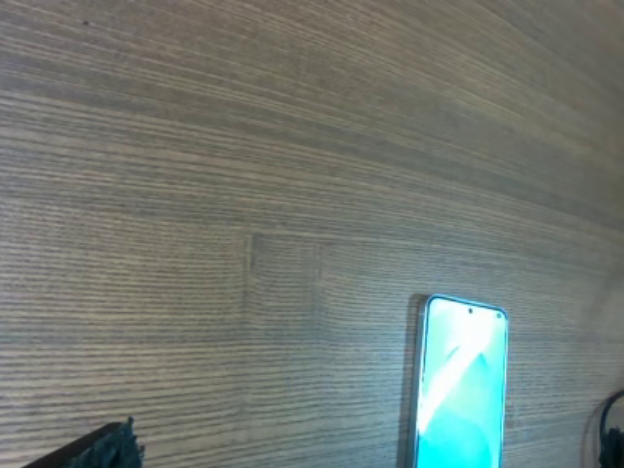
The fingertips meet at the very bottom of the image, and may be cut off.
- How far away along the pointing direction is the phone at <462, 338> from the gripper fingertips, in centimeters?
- Along the gripper's pointing direction, the phone at <462, 338> lies ahead of the fingertips by 17.6 cm.
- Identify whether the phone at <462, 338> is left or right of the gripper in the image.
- In this image, the phone at <462, 338> sits on the gripper's right.
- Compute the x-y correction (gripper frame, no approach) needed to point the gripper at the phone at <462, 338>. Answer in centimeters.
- The sideways and vertical offset from the gripper's axis to the phone at <462, 338> is 4.9 cm to the right and 8.9 cm down.
